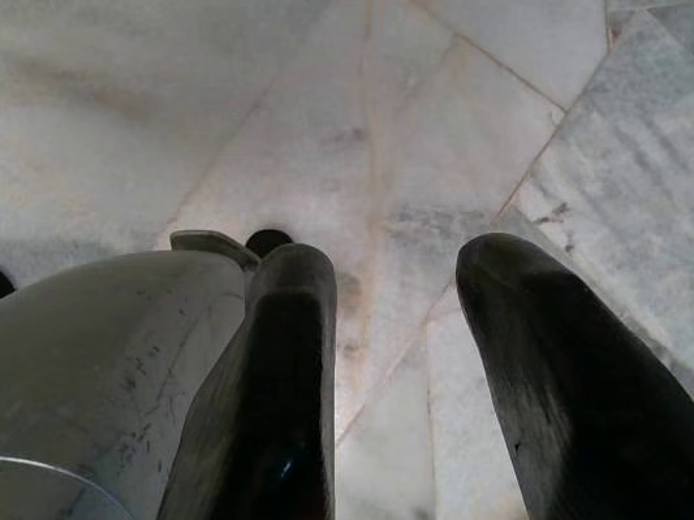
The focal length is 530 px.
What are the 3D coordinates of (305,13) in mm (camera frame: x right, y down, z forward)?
(-49, -293, 615)

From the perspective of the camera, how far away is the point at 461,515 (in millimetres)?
674

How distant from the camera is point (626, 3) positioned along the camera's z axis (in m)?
0.646

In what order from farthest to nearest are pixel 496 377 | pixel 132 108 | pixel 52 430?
pixel 132 108
pixel 52 430
pixel 496 377

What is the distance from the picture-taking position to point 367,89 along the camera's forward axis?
62.6 cm

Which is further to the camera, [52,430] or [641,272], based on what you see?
[641,272]

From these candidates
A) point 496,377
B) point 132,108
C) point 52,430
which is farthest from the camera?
point 132,108

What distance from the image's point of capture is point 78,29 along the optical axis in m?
0.602

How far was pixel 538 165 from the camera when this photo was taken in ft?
2.133

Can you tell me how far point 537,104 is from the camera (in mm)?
644

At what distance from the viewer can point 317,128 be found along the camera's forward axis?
24.60 inches

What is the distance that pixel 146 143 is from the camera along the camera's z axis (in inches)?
24.18

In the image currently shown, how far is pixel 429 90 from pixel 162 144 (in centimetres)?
32.5

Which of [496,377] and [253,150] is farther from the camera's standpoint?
[253,150]

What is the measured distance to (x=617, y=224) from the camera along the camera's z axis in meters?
0.664

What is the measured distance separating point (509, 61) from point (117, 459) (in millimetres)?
644

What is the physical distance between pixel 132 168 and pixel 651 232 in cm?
64.8

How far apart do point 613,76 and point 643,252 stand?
22.7 centimetres

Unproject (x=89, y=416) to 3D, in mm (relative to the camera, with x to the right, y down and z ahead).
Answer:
(-61, 37, 124)

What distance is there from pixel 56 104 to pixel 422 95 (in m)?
0.432

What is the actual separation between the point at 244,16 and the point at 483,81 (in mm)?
298

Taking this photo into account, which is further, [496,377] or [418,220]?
[418,220]

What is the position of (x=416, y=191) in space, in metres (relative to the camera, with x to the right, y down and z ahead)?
(0.084, -0.084, 0.639)
